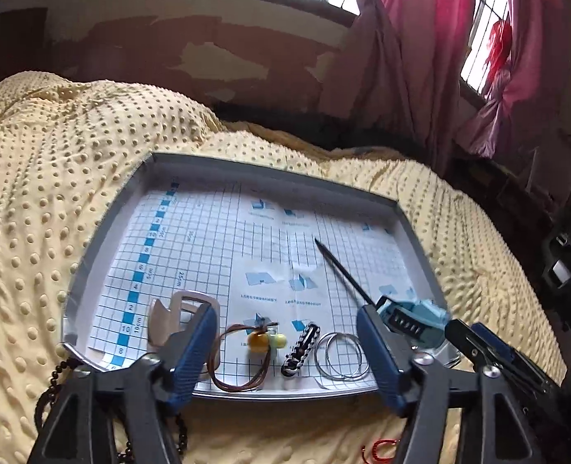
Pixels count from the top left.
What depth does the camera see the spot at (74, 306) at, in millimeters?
Around 135mm.
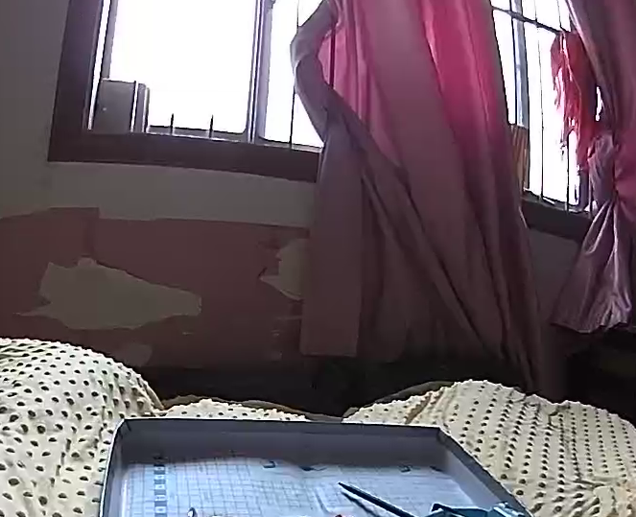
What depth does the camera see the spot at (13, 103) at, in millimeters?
Around 1294mm.
